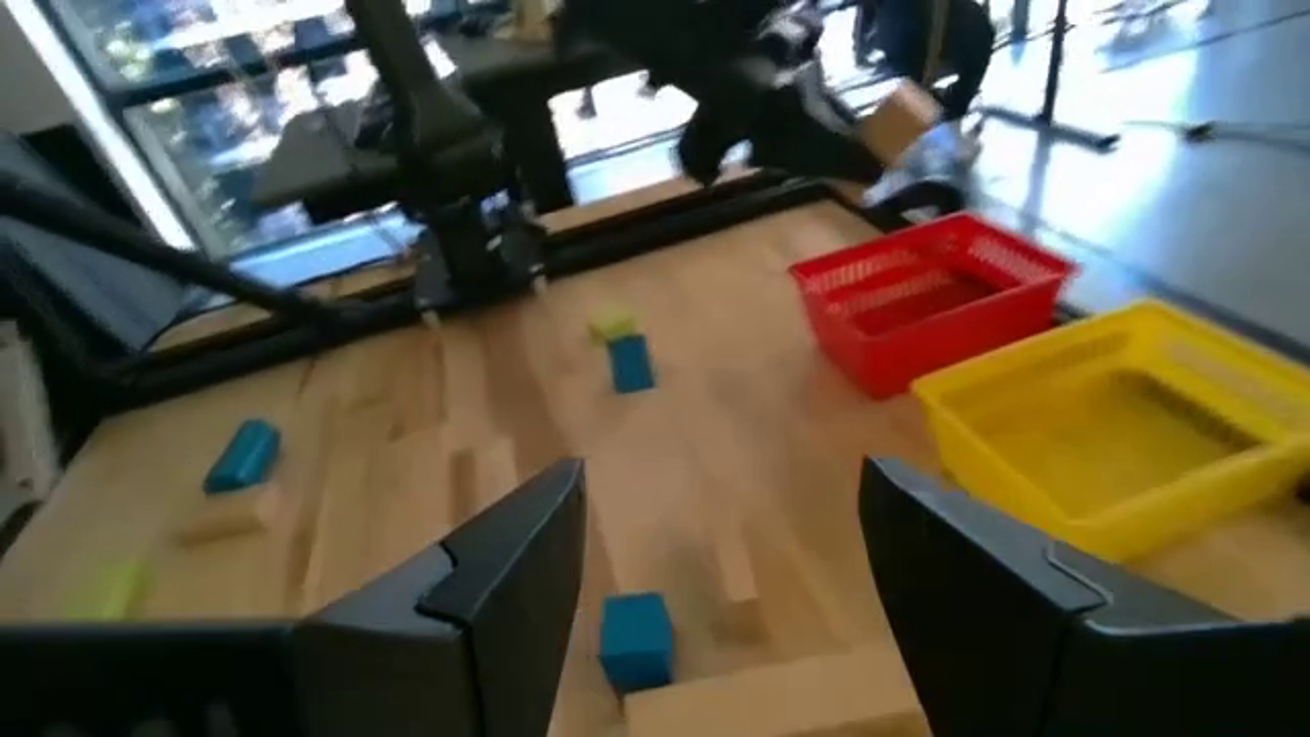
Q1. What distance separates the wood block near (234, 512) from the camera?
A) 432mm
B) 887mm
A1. A) 432mm

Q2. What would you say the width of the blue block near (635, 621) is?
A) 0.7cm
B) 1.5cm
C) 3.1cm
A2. C) 3.1cm

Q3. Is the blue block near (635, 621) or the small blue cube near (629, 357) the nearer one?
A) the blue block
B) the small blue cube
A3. A) the blue block

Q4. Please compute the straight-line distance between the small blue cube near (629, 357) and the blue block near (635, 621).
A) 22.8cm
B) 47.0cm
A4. A) 22.8cm

